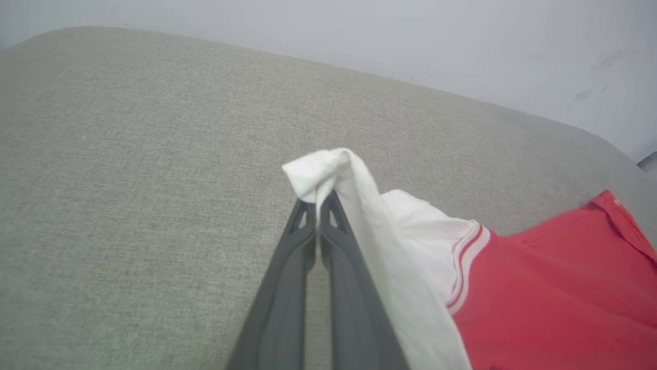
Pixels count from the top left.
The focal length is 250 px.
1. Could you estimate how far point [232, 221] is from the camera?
0.180 meters
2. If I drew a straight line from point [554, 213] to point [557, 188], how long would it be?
0.056 meters
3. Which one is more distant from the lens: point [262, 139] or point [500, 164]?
point [500, 164]
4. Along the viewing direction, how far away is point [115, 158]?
0.192 meters
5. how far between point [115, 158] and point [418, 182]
0.263 meters
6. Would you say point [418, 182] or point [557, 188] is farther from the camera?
point [557, 188]
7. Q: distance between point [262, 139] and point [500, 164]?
0.282 meters
